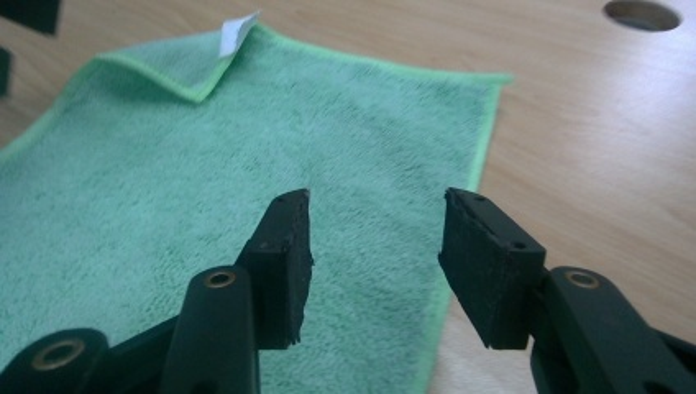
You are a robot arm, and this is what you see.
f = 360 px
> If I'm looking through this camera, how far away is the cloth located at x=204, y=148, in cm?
20.0
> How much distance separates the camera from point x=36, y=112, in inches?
8.9
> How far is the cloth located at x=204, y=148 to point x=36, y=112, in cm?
12.5
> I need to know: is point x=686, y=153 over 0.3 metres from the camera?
no
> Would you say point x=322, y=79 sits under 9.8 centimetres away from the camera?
no
